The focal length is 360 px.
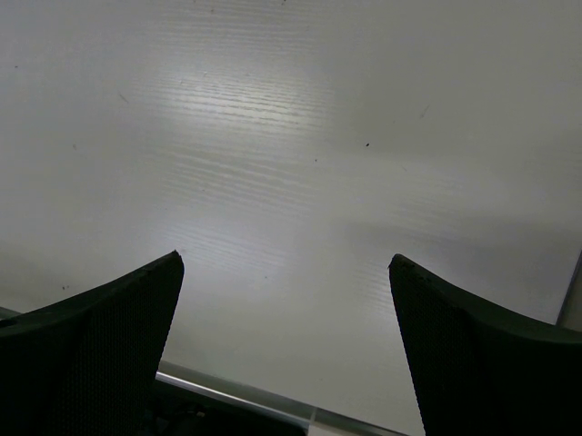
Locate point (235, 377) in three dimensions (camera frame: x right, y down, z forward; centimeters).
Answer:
(-6.0, 15.5, 33.9)

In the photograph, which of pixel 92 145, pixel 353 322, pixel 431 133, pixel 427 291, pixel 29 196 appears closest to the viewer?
pixel 427 291

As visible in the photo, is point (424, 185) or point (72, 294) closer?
point (424, 185)

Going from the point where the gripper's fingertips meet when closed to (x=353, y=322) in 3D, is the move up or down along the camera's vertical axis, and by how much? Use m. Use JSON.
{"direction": "down", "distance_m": 0.069}

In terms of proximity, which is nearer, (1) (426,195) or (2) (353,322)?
(1) (426,195)

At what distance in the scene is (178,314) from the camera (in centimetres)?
33.9

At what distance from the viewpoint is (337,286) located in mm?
292

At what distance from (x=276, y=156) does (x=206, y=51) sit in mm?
100

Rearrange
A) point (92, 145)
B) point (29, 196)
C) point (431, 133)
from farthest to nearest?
point (29, 196) > point (92, 145) > point (431, 133)

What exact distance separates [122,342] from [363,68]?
0.230 meters

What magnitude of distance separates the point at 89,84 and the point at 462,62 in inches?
11.97

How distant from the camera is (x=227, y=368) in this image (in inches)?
13.33

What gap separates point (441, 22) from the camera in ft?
0.771

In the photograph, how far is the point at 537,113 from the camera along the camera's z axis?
232mm

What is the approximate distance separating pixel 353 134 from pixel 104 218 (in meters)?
0.246

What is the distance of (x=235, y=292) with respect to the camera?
0.318 meters

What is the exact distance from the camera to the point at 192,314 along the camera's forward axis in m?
0.336

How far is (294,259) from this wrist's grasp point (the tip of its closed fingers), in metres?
0.149

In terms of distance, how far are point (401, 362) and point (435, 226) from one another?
118 mm

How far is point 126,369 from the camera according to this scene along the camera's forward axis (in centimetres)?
10.1

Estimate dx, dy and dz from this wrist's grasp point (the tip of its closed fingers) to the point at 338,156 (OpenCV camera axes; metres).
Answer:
(0.036, -0.064, 0.122)

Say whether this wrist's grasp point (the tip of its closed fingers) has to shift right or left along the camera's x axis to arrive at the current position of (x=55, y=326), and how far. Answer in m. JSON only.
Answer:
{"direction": "left", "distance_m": 0.046}

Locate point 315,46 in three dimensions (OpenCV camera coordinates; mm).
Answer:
(12, -123, 258)

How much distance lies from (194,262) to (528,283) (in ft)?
0.884

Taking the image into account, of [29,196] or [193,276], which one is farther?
[29,196]

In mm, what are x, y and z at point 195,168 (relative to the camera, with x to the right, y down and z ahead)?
(-88, -40, 303)

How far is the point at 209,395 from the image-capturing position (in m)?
0.352
